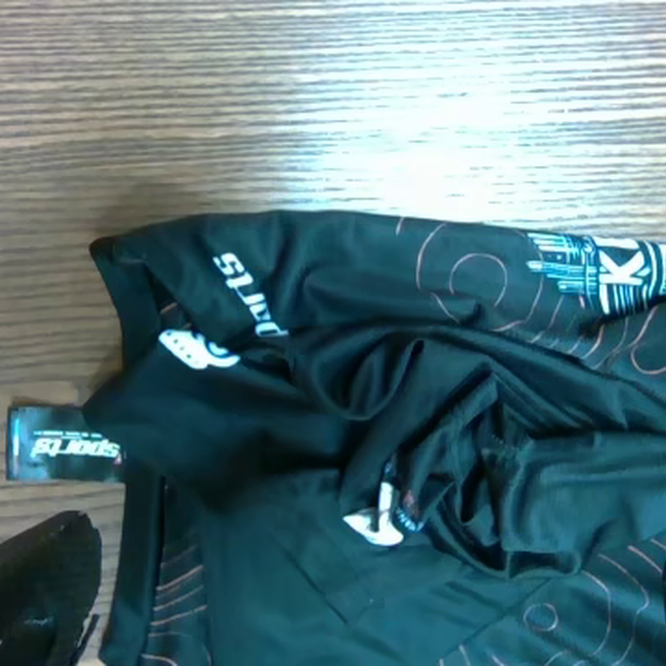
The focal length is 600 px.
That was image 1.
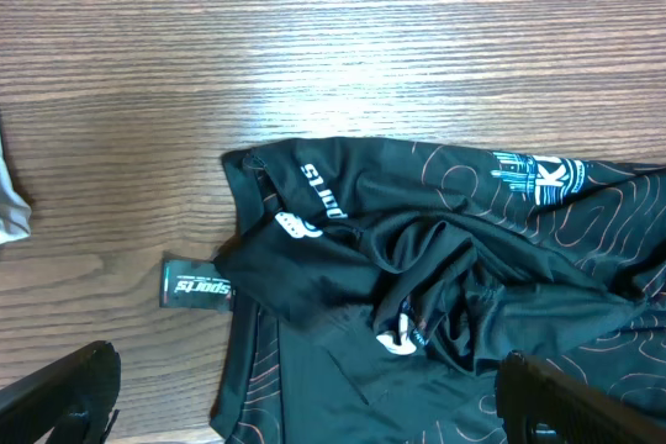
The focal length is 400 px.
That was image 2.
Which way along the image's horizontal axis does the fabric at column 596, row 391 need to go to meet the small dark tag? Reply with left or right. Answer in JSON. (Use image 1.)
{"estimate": "left"}

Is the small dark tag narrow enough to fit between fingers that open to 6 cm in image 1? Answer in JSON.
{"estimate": true}

